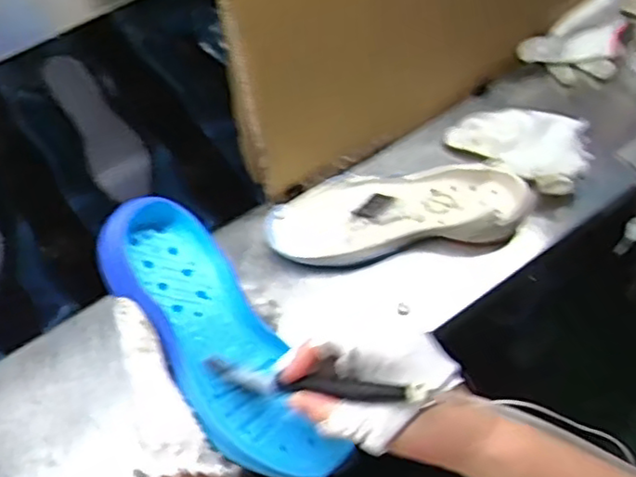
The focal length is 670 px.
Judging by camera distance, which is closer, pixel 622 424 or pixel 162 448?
pixel 162 448

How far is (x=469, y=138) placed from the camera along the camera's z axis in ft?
2.71

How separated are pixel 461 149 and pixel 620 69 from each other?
32.5 cm

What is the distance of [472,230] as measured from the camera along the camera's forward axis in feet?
2.39

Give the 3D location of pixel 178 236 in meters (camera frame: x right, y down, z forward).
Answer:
(-0.104, -0.002, 0.499)

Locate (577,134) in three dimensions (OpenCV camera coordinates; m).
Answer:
(0.310, -0.124, 0.794)

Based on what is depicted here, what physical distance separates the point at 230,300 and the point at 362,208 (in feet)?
0.98

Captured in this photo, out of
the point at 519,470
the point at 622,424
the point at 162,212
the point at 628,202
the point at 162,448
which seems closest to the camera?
the point at 519,470

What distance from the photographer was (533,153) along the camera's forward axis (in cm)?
83.0

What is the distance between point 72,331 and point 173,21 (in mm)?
525

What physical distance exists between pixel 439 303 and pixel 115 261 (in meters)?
0.42

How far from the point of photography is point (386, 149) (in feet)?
2.74

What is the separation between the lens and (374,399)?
15.69 inches

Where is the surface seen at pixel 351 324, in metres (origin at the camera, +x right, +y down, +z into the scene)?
(0.037, 0.095, 0.739)

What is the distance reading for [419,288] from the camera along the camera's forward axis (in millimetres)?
759

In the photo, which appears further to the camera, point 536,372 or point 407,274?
point 536,372

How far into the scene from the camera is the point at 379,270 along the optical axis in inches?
29.57

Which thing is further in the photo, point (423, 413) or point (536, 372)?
point (536, 372)

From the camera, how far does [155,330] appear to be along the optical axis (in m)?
0.46

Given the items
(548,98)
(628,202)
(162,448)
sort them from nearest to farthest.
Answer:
(162,448) < (628,202) < (548,98)

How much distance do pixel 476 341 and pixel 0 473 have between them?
1.04 metres

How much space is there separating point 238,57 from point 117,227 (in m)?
0.20

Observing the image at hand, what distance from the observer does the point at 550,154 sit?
2.673 feet
